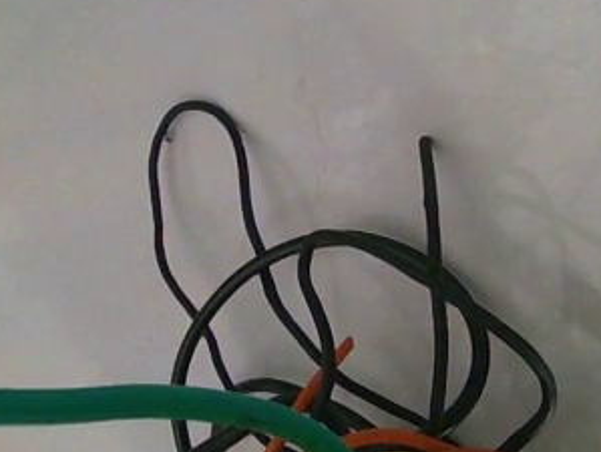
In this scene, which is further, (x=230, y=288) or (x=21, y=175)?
(x=21, y=175)

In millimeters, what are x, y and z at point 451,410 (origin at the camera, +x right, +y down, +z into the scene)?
(23, 29, 121)

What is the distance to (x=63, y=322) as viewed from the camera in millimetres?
214

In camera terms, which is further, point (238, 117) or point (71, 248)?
point (71, 248)

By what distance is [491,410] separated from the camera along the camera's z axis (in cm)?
12.1

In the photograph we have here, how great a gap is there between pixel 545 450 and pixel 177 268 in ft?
0.287

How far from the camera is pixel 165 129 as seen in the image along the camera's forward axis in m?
0.161

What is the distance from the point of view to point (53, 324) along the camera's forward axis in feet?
0.717

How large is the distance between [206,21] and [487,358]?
0.080 m

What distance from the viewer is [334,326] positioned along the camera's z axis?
0.465 feet

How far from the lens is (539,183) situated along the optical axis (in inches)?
4.22

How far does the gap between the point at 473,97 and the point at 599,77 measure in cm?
1.9

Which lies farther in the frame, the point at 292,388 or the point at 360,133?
the point at 292,388

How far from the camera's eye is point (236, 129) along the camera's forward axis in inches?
5.78

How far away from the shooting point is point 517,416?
0.388ft

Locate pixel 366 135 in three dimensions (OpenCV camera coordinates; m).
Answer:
(0.011, -0.015, 0.127)
